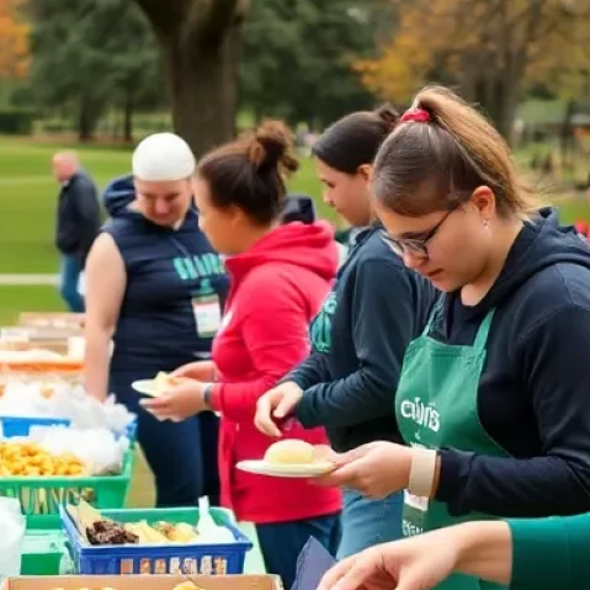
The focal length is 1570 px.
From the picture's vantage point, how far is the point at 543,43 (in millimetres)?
33357

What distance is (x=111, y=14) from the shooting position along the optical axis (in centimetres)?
4633

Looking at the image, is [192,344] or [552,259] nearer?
[552,259]

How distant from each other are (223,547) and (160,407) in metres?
1.37

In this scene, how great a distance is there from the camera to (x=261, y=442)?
4854 mm

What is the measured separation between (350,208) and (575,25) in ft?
89.6

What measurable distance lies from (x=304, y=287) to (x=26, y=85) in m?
51.6

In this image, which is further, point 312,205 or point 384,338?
point 312,205

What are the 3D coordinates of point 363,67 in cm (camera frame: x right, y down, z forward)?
(167, -556, 3888)

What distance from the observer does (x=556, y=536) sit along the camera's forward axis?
86.6 inches

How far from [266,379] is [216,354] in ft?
0.84

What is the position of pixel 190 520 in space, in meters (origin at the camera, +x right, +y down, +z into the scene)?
(-0.28, 0.60, 4.13)

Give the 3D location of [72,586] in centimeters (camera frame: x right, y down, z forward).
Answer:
(-48, 63, 333)

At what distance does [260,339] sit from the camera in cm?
476

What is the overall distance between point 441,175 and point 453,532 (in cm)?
92

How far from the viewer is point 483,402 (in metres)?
2.88

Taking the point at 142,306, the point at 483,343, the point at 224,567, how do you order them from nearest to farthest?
the point at 483,343 < the point at 224,567 < the point at 142,306

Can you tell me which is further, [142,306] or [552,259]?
[142,306]

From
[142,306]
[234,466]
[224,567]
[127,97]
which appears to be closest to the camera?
[224,567]

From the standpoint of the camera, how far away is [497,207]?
2.97 m

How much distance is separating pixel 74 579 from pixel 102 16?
44349 millimetres

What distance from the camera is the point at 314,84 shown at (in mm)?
48593

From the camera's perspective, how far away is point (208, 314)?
19.8 ft
